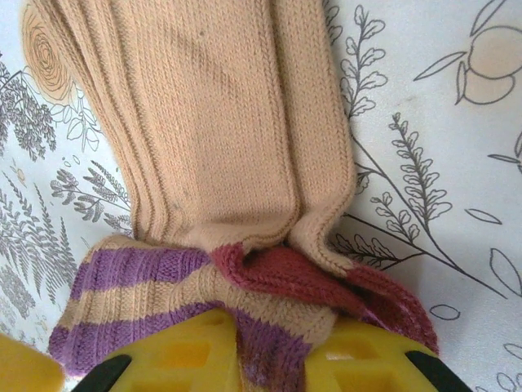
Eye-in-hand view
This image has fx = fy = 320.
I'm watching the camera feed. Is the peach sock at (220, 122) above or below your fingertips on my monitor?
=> Above
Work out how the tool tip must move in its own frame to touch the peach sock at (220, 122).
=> 0.013 m to the left, 0.053 m up and 0.019 m forward
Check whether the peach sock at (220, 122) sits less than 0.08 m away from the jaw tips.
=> Yes
